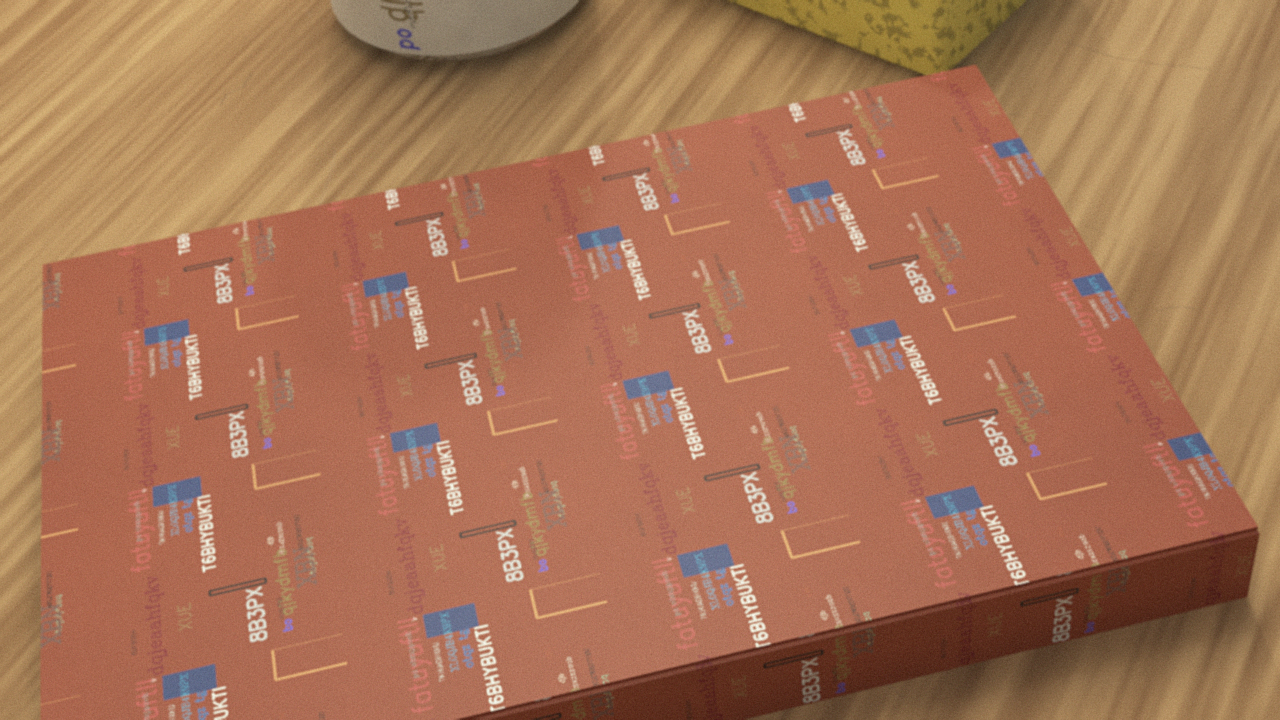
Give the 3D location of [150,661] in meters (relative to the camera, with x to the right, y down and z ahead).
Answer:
(-0.096, 0.059, 0.380)

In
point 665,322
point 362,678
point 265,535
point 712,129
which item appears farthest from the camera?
point 712,129

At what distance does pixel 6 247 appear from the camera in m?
0.51

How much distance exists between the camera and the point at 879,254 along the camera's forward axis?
445 mm

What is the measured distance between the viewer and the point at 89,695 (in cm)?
37.5

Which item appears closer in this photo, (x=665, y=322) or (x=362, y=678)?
(x=362, y=678)

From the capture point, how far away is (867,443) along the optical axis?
40.3 centimetres

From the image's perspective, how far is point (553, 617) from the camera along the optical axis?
14.89 inches

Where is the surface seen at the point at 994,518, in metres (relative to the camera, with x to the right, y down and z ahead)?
(0.071, 0.032, 0.386)

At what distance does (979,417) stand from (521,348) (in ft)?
0.34

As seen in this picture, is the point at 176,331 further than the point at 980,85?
No

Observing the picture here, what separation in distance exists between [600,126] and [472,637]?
7.46 inches

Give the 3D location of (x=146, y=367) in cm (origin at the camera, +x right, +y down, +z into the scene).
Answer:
(-11.3, 0.2, 44.1)

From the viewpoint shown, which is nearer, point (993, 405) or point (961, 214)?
point (993, 405)

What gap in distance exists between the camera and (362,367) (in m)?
0.43

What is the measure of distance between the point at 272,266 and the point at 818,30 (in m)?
0.17

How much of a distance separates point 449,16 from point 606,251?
0.12m

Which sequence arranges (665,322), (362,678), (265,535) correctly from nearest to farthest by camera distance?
(362,678), (265,535), (665,322)

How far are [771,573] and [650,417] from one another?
2.00 inches

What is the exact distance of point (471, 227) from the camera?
0.47m

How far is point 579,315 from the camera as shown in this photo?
0.44m

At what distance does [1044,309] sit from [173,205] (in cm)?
23.4

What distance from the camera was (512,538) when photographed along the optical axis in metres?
0.39
